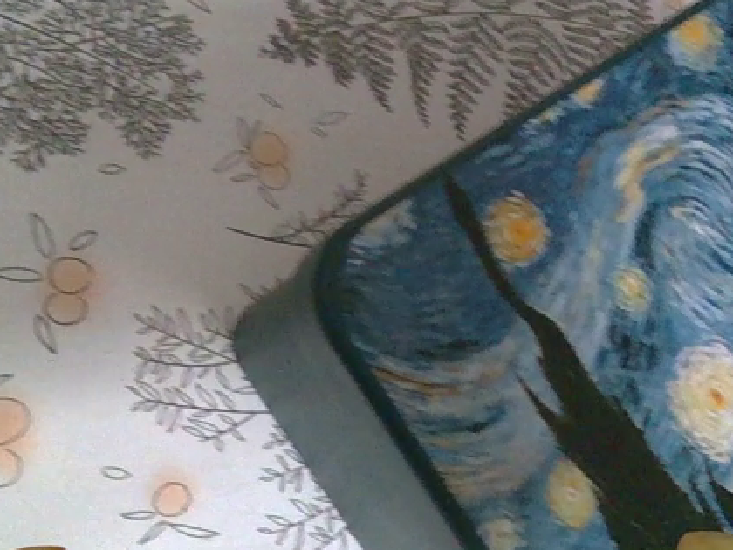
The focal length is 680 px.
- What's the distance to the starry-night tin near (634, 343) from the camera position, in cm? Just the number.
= 12.7
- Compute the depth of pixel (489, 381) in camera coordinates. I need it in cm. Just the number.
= 11.4
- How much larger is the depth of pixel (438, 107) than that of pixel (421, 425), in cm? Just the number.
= 10.5
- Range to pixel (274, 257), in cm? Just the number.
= 18.3
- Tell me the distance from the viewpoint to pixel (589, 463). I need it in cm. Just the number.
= 11.8
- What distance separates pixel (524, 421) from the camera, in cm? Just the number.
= 11.5
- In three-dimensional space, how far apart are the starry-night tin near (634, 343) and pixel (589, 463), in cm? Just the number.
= 2.5
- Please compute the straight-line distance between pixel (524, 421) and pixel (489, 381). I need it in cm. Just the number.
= 0.9
